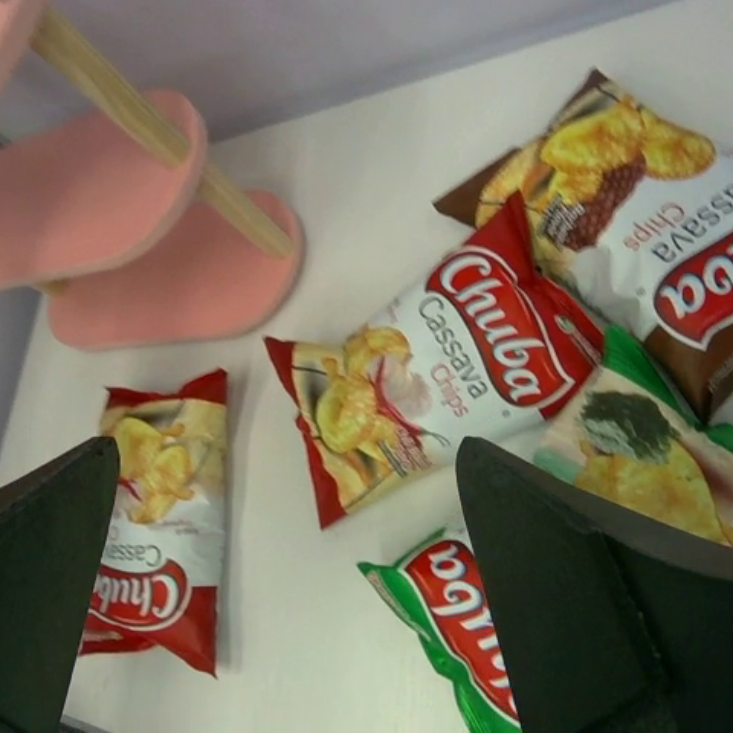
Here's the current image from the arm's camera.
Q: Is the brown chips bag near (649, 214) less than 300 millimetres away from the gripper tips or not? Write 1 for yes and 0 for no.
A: 0
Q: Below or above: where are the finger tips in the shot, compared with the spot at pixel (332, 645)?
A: above
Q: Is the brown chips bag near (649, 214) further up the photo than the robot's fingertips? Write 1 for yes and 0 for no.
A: 1
